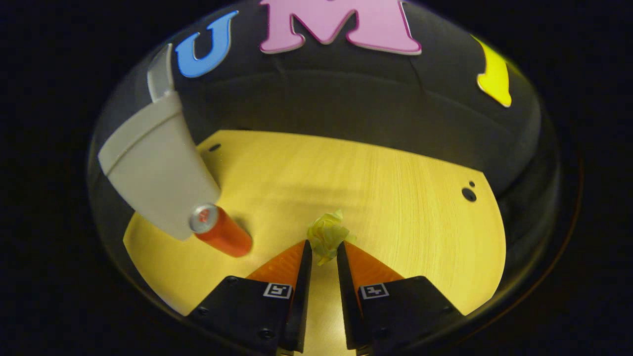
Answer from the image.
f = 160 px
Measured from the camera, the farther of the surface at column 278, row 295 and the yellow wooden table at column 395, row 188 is the yellow wooden table at column 395, row 188.
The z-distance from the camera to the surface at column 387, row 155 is 44.5 centimeters.
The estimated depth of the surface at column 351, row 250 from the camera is 12.6 centimeters.
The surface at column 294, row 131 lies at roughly 51.7 centimeters from the camera.
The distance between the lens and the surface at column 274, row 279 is 7.7 centimeters.
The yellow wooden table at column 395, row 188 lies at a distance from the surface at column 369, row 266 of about 31.3 centimeters.
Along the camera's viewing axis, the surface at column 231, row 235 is 18.9 centimeters out.
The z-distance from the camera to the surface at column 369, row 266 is 9.5 centimeters.
